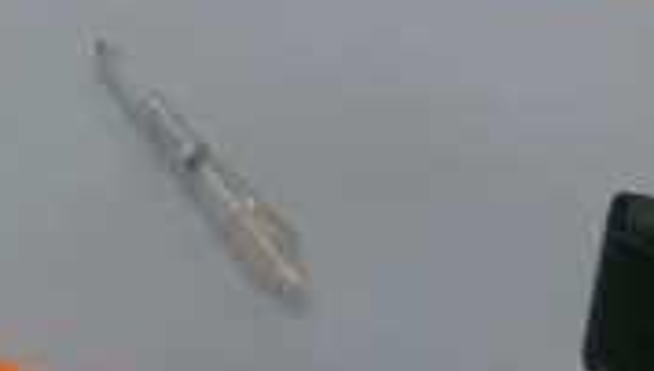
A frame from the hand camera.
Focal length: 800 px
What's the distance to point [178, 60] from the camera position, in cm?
30.2 cm
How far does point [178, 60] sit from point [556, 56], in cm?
14.7 cm
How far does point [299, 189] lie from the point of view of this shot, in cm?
24.6 cm
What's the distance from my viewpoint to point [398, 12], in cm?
35.4 cm
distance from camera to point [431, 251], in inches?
9.1 in
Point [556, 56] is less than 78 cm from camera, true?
Yes
